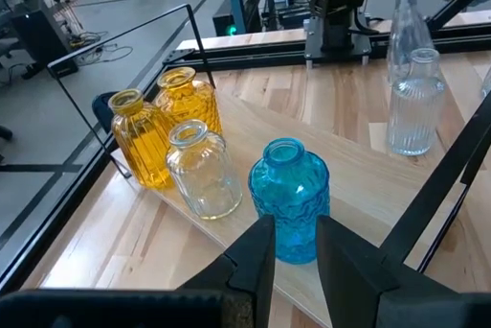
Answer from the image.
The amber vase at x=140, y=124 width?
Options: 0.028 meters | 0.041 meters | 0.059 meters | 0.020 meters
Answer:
0.059 meters
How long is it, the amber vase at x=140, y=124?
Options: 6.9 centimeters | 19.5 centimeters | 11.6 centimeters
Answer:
11.6 centimeters
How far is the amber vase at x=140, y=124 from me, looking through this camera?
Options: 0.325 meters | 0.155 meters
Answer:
0.325 meters
